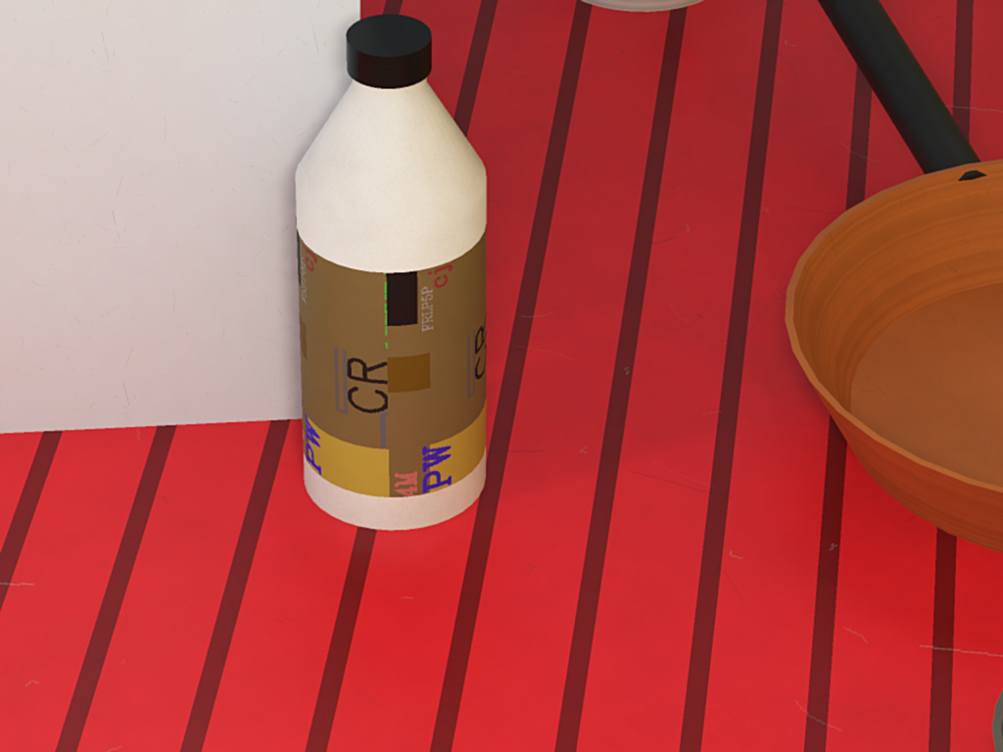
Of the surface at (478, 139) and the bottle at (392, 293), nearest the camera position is the bottle at (392, 293).
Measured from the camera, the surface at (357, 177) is 1.41 meters away.
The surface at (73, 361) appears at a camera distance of 1.52 meters.
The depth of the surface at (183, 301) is 1.51 meters.
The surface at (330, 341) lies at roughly 1.45 meters from the camera.
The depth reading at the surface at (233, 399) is 1.54 meters.
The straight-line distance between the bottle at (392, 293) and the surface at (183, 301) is 0.12 meters.
